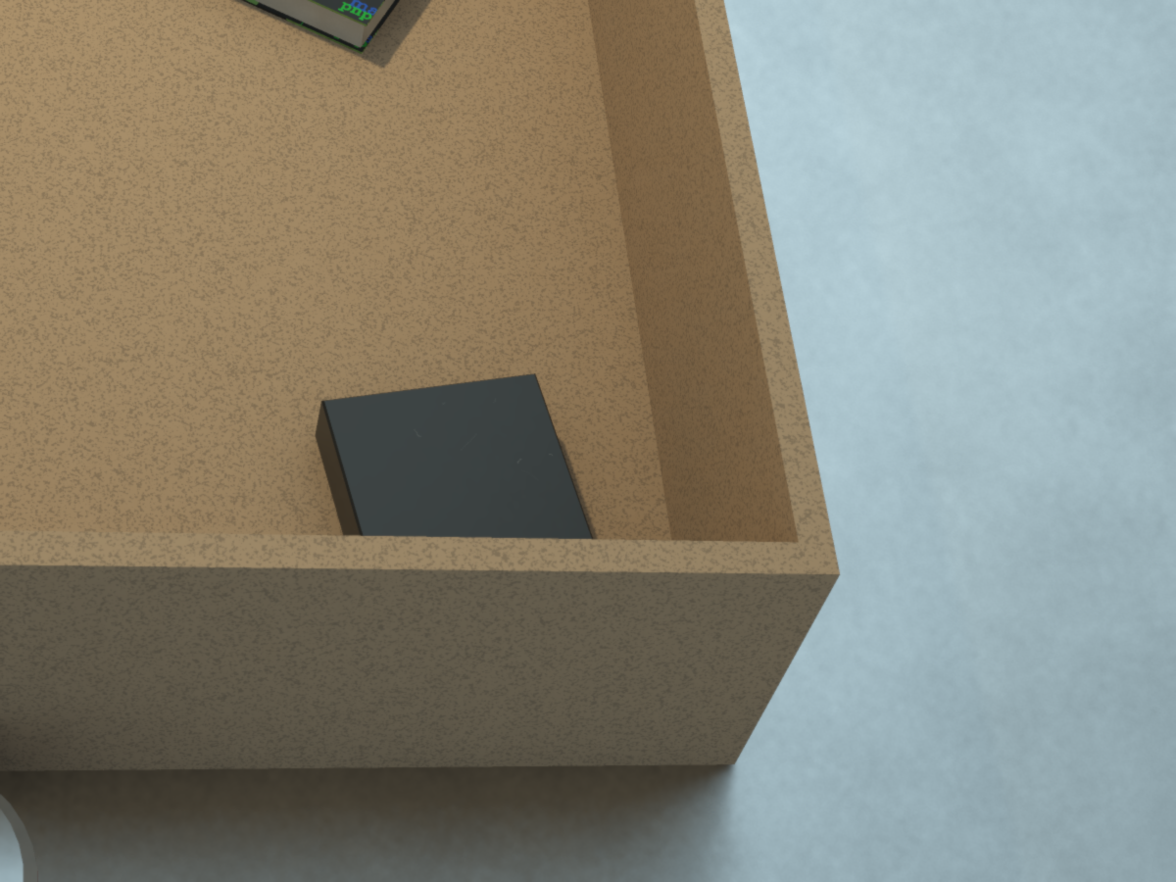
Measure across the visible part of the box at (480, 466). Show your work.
Real size: about 8.0 cm
Opposite edges: (329, 485), (563, 456)
Size in pixels = sqrt((563 - 329)^2 + (485 - 456)^2) = 236 px
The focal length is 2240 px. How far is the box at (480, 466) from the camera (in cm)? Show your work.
Depth = focal length * real size / size in pixels = 2240 * 8.0 / 236 = 75.9 cm
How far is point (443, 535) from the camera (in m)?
0.738
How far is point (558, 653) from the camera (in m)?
0.664
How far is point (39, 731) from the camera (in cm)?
66.9
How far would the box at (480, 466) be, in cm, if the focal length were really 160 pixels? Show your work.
Depth = focal length * real size / size in pixels = 160 * 8.0 / 236 = 5.4 cm
